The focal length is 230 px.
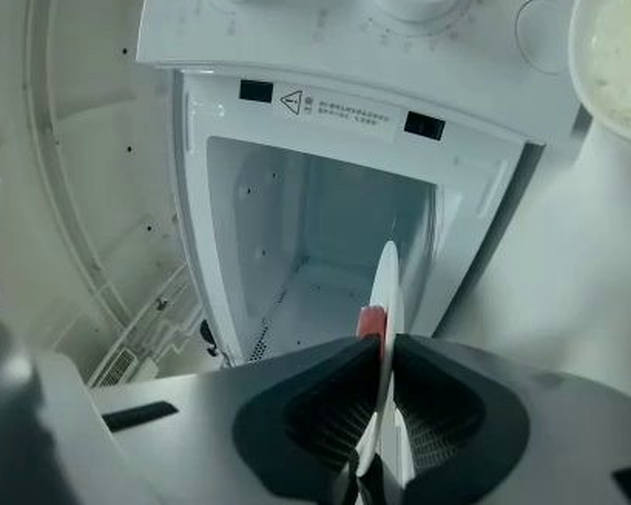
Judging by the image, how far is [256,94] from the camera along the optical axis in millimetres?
125

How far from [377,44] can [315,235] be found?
409 millimetres

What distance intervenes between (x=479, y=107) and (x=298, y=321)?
1.226 feet

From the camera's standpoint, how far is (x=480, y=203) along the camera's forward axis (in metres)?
0.120

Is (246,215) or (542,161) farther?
(246,215)

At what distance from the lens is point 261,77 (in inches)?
4.54

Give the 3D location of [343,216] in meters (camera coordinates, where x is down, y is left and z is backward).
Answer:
(-0.067, -0.051, -0.437)

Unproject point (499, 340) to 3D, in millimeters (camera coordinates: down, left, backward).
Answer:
(65, -119, -123)

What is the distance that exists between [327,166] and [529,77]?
0.350m

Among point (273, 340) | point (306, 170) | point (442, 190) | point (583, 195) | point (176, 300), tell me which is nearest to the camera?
point (583, 195)

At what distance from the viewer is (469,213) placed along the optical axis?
12.6 cm

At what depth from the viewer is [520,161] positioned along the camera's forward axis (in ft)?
0.364

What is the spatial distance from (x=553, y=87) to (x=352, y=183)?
13.76 inches

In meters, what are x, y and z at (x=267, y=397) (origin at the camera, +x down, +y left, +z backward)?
(0.039, 0.015, -0.061)

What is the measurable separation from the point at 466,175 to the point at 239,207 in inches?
8.59

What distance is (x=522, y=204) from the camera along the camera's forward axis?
114 mm

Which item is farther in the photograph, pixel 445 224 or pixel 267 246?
pixel 267 246

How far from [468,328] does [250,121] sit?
0.227 metres

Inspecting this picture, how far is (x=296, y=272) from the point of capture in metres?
0.469

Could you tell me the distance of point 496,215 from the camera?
0.138m

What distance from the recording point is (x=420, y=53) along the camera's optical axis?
0.066 metres

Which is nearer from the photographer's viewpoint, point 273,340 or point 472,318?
point 472,318

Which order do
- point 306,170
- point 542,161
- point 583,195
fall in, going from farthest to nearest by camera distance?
point 306,170 → point 542,161 → point 583,195
